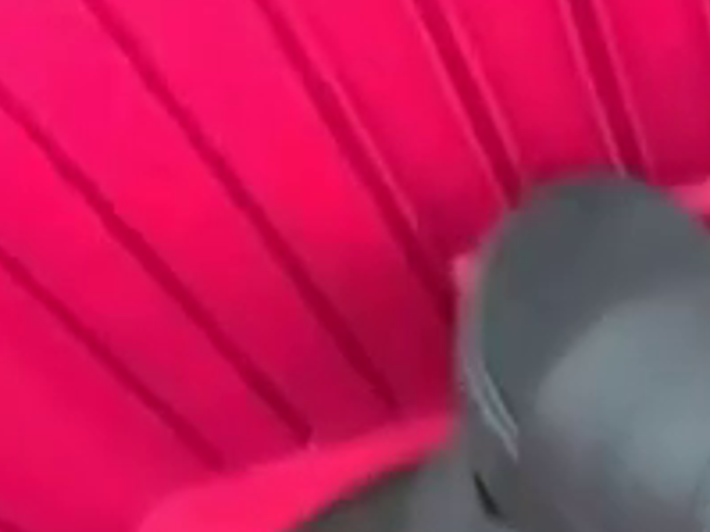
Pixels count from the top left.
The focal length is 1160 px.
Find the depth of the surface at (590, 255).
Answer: About 26.9 cm from the camera.
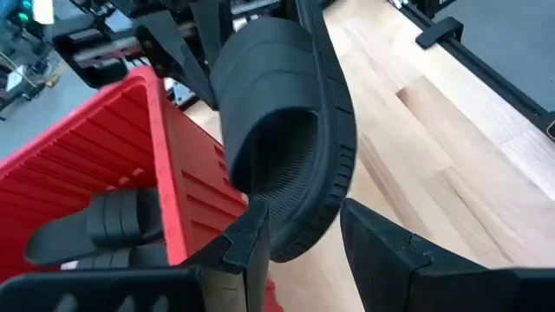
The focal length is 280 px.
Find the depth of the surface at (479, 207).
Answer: About 31.2 cm from the camera.
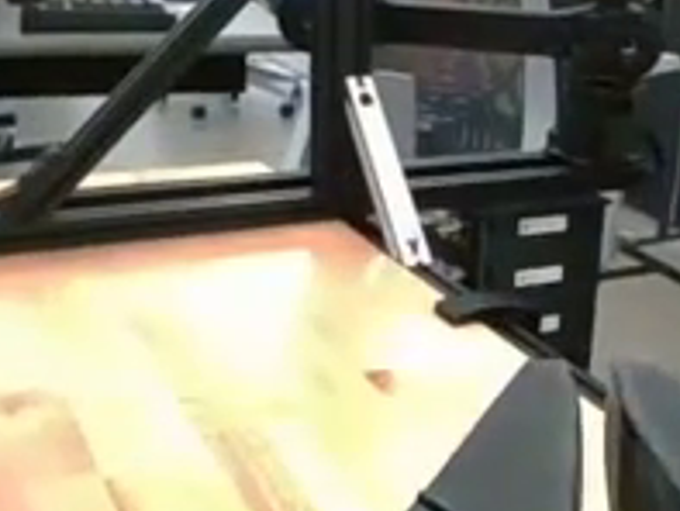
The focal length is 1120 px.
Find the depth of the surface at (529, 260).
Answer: About 93.4 cm from the camera.
